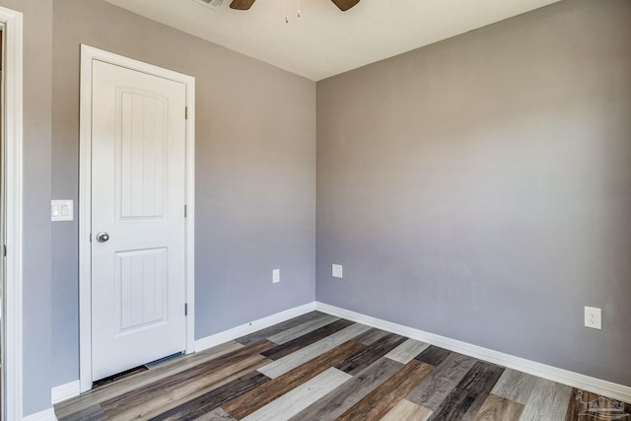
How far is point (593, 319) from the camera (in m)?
2.02
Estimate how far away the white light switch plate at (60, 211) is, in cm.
194.9
